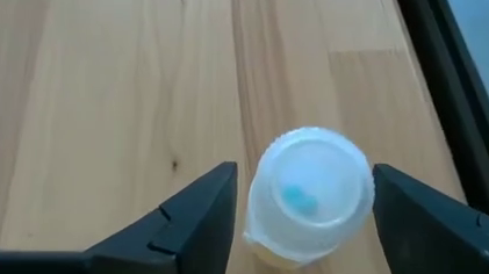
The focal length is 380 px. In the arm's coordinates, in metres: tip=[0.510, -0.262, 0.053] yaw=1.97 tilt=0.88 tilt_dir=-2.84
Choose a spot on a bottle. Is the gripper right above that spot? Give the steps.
Bottle: pixel (310, 201)
Where the gripper would land: (300, 175)
Gap right in the picture ≈ 0.000 m
Gap up in the picture ≈ -0.010 m
Picture right, in the arm's axes = (cos(yaw), sin(yaw)) = (cos(1.97), sin(1.97)) = (-0.389, 0.921)
Picture up, in the arm's axes = (-sin(yaw), cos(yaw)) = (-0.921, -0.389)
Move = gap right × picture right + gap up × picture up = 0.000 × (-0.389, 0.921) + (-0.010) × (-0.921, -0.389) = (0.009, 0.004) m
New position = tip + move = (0.510, -0.262) + (0.009, 0.004) = (0.519, -0.258) m
Length of the move = √(0.009² + 0.004²) = 0.010 m
Lined up (within 0.02 m)? 0.010 < 0.02, so yes
